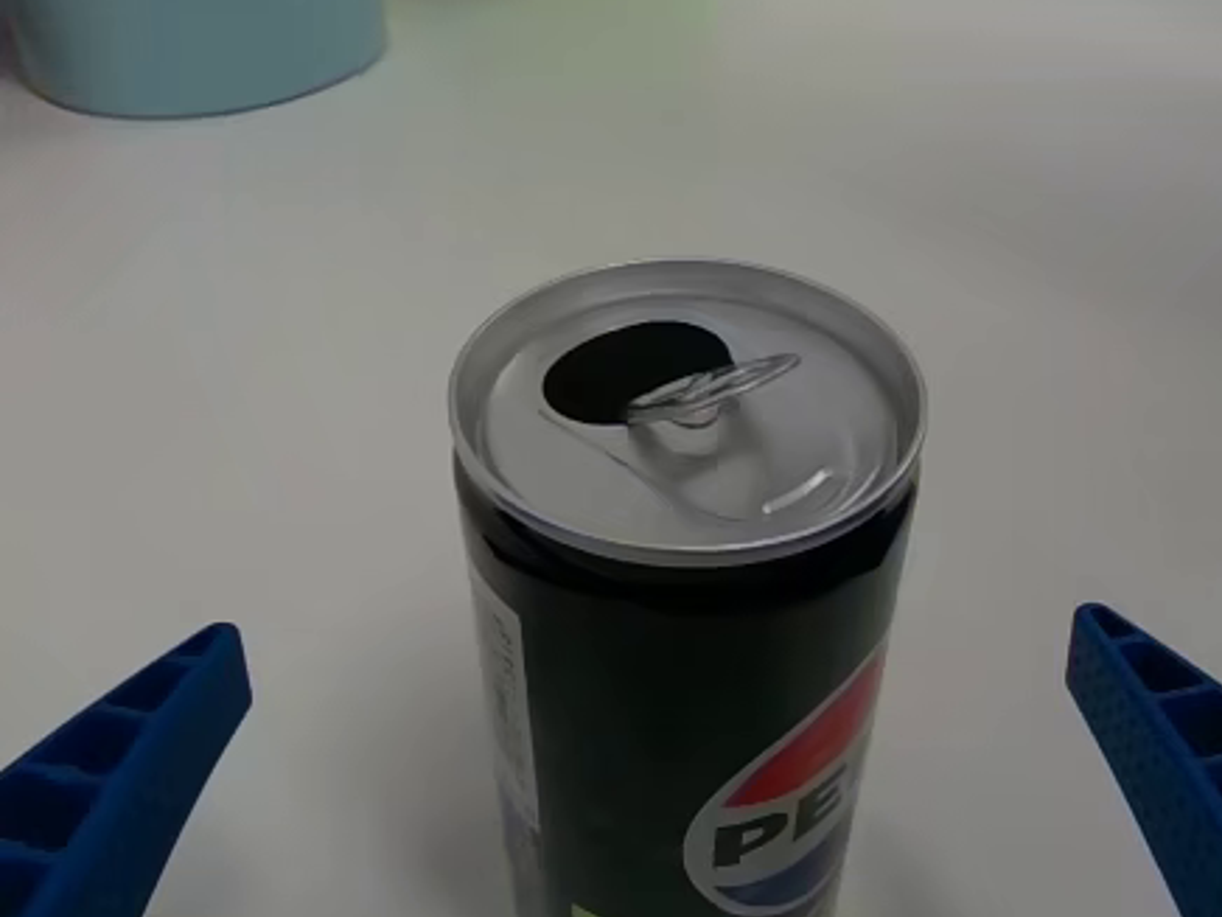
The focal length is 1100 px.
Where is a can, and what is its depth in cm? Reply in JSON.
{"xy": [685, 551], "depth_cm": 10.5}
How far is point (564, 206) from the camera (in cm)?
37.6
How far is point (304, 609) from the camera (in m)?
0.227
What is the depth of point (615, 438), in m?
0.120
